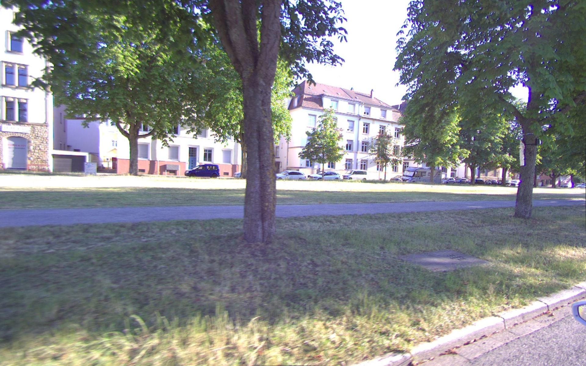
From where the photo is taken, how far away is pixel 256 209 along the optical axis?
5.10 m

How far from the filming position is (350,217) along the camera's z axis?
26.1 ft

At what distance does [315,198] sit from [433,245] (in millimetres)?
7060

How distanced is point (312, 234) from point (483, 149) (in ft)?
172

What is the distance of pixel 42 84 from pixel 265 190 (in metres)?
3.83

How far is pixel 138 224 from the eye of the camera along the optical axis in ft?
18.8

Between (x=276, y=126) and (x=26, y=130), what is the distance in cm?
2753

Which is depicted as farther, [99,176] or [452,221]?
[99,176]

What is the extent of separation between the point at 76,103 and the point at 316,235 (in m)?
23.0

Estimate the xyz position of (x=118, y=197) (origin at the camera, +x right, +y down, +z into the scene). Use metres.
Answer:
(-5.87, 0.41, 10.02)

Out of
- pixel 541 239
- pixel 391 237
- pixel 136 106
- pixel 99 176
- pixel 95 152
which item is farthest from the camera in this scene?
pixel 95 152

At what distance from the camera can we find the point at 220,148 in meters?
43.1

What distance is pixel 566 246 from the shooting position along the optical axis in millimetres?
6464

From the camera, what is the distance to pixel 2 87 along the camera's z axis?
31139 millimetres

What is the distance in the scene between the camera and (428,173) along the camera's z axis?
150 ft

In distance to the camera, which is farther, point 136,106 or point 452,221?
point 136,106

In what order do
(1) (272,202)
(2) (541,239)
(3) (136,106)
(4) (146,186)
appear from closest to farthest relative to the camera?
(1) (272,202) < (2) (541,239) < (4) (146,186) < (3) (136,106)

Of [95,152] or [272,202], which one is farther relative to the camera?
[95,152]

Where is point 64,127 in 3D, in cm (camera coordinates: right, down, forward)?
(-3206, -765, 4170)

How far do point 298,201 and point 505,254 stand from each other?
6.34 meters

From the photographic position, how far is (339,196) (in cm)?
1389

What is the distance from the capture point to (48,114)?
33.4 metres

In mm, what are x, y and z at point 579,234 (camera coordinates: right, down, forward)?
(7251, 1210, 7674)
